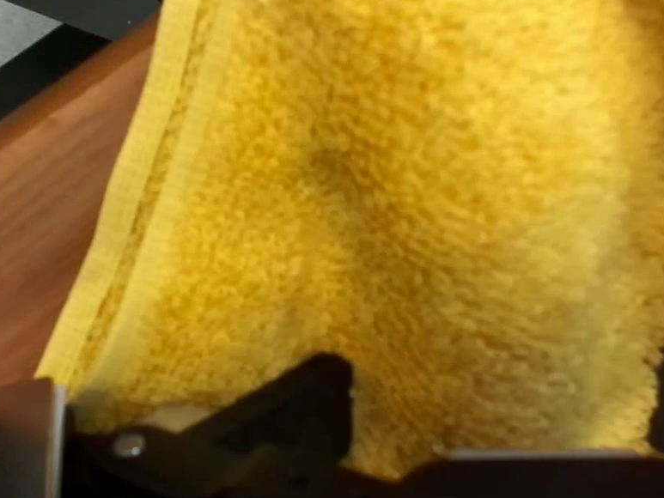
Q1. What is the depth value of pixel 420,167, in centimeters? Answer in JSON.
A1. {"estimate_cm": 11.2}

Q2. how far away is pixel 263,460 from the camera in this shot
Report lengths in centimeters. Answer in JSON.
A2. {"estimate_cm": 8.6}

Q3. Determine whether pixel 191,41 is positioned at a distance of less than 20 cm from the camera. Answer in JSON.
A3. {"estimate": true}

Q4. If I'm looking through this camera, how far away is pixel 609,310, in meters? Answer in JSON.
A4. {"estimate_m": 0.121}

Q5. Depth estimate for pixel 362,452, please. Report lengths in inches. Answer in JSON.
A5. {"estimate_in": 5.1}

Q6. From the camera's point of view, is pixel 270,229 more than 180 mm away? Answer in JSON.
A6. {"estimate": false}

